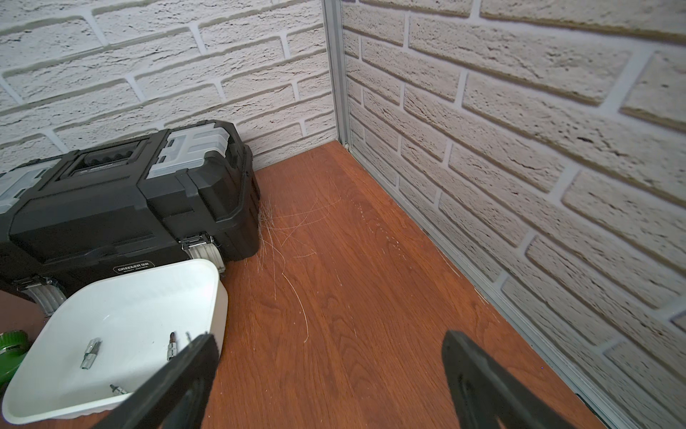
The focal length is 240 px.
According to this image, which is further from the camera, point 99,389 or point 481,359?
point 99,389

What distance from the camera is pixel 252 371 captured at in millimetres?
321

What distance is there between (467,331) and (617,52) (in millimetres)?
293

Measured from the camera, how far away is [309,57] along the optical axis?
21.92 inches

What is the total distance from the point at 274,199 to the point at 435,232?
13.74 inches

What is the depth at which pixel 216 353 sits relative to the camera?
0.097m

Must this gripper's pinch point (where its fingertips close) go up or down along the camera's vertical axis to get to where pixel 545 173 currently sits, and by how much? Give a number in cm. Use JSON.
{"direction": "up", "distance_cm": 8.7}

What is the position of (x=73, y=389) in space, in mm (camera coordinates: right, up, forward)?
(-353, -228, 327)

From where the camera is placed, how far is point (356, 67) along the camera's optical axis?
20.66 inches

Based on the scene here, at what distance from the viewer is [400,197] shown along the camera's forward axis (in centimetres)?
56.5

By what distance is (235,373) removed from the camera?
0.322 metres

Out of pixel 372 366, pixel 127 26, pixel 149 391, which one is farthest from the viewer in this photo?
pixel 127 26

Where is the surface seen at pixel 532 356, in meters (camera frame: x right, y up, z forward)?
(0.241, -0.163, 0.288)

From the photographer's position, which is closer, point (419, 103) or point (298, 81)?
point (419, 103)

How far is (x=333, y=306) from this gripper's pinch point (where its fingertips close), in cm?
28.0

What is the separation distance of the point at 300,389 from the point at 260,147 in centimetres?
51.6

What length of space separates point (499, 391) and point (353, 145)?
67.1cm

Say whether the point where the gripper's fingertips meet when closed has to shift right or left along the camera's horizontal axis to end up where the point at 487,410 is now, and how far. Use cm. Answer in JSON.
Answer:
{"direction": "right", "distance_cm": 4.9}

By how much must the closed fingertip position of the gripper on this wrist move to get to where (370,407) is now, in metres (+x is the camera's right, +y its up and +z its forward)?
(0.045, -0.162, 0.185)

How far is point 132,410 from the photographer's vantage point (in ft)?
0.199

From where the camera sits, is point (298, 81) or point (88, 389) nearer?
point (88, 389)

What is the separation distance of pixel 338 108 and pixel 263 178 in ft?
0.862

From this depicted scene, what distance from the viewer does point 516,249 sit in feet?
1.051

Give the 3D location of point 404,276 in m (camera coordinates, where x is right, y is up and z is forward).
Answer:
(0.114, -0.096, 0.379)

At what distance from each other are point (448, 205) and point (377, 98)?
0.245m

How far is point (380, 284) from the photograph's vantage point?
14.77 inches

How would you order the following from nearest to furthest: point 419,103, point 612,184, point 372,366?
point 612,184 → point 372,366 → point 419,103
